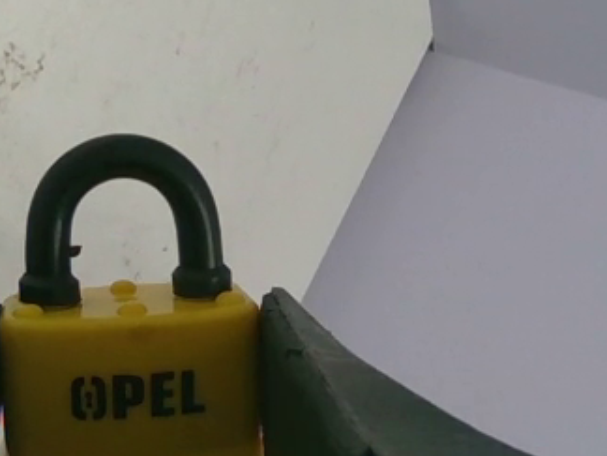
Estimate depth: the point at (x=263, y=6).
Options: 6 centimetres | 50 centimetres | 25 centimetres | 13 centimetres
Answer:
50 centimetres
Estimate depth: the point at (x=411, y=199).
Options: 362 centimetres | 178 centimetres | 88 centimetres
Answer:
88 centimetres
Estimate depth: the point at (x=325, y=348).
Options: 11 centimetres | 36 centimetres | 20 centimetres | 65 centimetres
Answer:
11 centimetres
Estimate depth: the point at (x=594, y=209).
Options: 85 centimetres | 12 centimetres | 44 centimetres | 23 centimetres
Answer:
85 centimetres
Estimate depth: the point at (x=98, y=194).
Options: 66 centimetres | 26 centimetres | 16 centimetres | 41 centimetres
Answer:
41 centimetres
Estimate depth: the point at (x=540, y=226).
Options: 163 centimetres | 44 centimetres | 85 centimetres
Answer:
85 centimetres
